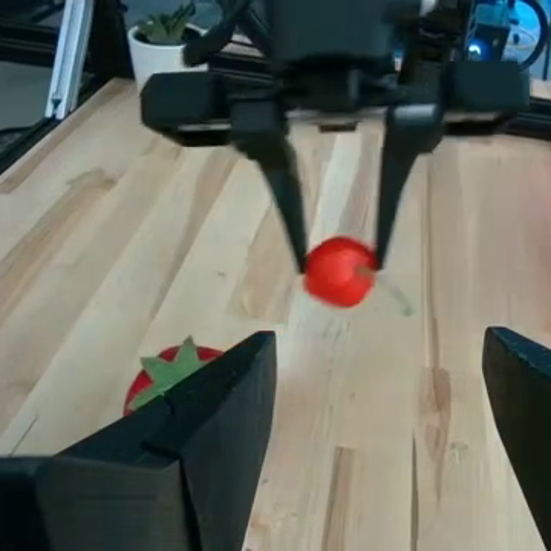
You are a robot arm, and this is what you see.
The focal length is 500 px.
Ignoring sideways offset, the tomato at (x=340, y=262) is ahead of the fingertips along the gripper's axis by 6in.
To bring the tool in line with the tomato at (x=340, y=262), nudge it left.
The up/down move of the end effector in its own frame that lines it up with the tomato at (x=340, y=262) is 1in down.
